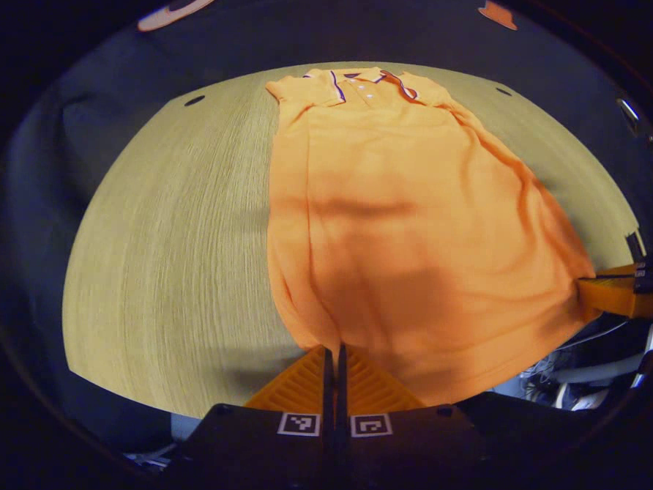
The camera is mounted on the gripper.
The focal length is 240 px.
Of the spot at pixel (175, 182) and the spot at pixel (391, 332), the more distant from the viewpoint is the spot at pixel (175, 182).
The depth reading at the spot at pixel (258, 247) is 179 mm.
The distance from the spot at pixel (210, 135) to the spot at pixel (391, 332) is 363 mm.
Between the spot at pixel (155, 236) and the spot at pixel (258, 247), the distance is 125 mm.
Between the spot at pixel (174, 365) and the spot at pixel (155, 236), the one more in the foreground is the spot at pixel (174, 365).
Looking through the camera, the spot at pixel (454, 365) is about 121 mm away.
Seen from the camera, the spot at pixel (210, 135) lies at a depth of 285 mm.
